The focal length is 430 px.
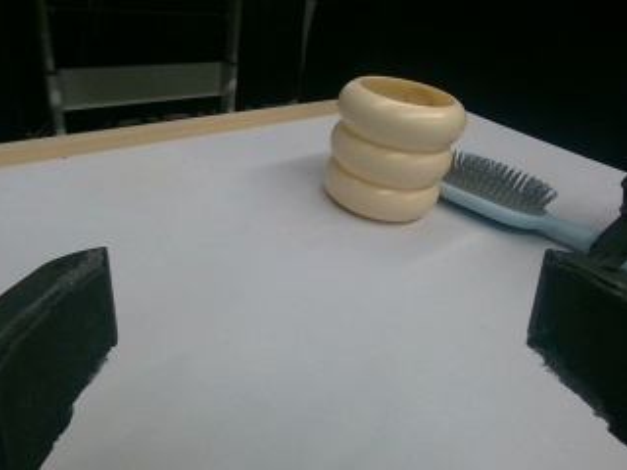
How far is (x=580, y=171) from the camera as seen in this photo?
1.829 ft

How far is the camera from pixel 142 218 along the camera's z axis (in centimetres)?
31.0

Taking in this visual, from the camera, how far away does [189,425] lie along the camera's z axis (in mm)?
189

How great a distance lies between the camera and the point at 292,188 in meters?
0.389

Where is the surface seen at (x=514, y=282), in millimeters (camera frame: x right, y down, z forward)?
(150, 36, 330)

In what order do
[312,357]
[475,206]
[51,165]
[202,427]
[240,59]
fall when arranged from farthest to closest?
[240,59], [475,206], [51,165], [312,357], [202,427]

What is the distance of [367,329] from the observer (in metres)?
0.260

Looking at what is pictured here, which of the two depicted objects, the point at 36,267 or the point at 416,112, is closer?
the point at 36,267

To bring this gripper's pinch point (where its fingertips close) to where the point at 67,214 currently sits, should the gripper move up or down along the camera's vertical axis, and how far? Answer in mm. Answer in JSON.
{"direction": "up", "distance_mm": 23}

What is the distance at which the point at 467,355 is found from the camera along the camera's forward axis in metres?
0.258

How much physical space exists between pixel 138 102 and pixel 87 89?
7.94 inches

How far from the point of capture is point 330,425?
203 millimetres

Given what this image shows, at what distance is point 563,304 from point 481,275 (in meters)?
0.260

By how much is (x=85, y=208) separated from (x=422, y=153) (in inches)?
10.14

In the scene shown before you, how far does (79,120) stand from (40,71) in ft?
0.773

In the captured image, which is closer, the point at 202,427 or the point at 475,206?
the point at 202,427

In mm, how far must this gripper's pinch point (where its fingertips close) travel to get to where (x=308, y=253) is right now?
198

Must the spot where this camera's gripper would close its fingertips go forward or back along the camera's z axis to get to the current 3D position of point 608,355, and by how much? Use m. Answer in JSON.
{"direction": "back", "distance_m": 0.038}

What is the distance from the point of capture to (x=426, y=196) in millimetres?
360

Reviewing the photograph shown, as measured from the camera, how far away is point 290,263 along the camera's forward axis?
299 mm

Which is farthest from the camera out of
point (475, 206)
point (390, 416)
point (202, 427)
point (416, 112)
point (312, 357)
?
point (475, 206)

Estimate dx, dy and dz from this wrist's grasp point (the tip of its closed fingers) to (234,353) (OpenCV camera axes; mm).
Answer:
(-45, 56, 113)

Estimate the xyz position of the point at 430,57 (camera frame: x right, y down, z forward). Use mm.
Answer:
(303, -466, 1135)

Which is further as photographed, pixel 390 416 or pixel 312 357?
pixel 312 357

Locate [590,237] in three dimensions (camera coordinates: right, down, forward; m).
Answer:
(0.234, 0.002, 0.374)

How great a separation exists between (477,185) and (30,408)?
40.4 centimetres

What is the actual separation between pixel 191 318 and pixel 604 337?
20.7 centimetres
